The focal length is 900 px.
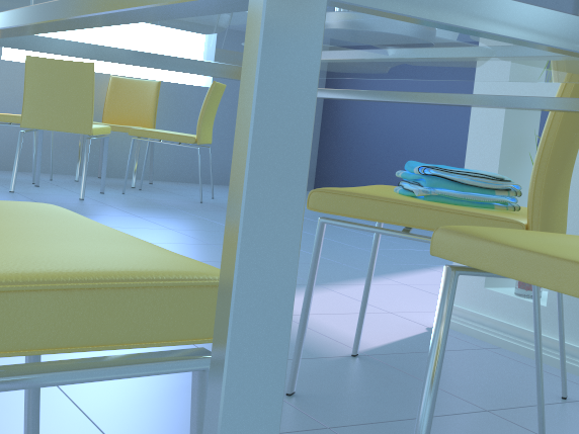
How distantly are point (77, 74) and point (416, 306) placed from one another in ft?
8.52

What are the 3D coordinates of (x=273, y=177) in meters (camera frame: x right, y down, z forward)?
(-0.01, -0.02, 0.39)

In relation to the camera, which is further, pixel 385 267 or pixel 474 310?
pixel 385 267

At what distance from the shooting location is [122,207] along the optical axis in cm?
447

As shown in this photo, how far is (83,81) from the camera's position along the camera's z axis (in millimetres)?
4588

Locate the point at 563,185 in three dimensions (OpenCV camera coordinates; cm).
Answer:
(48, -5, 155)

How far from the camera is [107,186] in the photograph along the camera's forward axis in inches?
220

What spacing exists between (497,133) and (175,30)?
1389mm

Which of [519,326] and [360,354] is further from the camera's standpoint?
[519,326]

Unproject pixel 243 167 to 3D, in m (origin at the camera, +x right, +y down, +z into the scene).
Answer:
(-0.02, -0.02, 0.39)

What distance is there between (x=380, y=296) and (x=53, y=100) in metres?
2.53

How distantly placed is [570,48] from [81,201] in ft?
13.6

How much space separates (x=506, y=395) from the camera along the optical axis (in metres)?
1.79

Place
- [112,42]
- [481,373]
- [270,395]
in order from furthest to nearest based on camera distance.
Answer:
[481,373] > [112,42] > [270,395]

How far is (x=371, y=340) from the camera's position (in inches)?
84.6

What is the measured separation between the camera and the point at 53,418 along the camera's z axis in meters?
1.41

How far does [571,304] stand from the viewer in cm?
204

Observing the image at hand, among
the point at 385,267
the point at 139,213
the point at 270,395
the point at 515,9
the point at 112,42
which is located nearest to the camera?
the point at 270,395

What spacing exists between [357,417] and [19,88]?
4.88m

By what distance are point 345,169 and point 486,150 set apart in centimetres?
447

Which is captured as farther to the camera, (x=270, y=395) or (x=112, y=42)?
(x=112, y=42)

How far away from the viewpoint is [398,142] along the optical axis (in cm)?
622

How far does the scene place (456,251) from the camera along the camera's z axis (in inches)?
42.8
